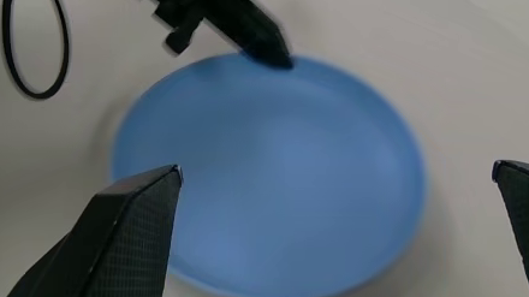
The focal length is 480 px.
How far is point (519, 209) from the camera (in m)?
0.10
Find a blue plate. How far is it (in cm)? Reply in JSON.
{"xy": [271, 176], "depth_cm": 30.5}
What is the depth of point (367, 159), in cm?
32.8
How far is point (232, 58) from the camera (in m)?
0.35
